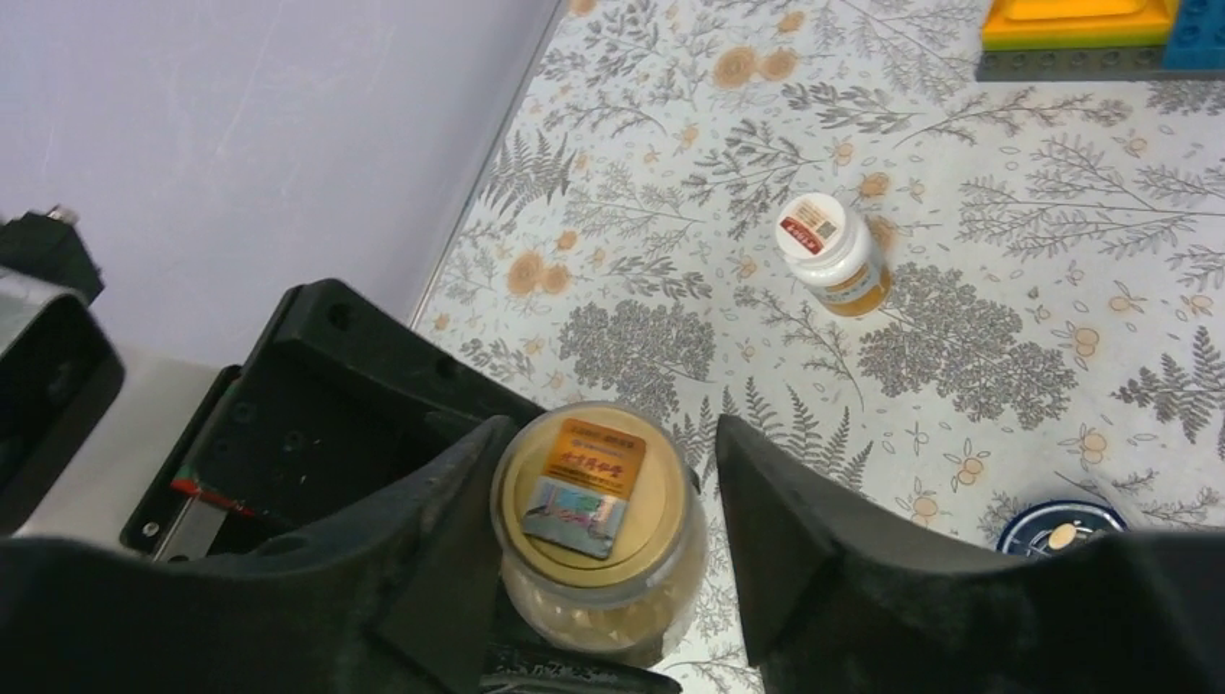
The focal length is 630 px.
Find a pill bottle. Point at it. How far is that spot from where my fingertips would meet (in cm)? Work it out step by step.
Where the fingertips would meet: at (614, 431), depth ≈ 14.9 cm
Pill bottle: at (822, 237), depth ≈ 33.9 cm
Ahead = object depth − fingertip depth = 33.9 − 14.9 = 19.0 cm
Right of the fingertips ≈ 11.2 cm
Down from the fingertips ≈ -8.1 cm
Total distance = √(ahead² + right² + down²) = √(19.0² + 11.2² + (-8.1)²) = 23.5 cm
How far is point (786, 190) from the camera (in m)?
0.478
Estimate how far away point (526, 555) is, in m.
0.116
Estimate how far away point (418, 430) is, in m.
0.189
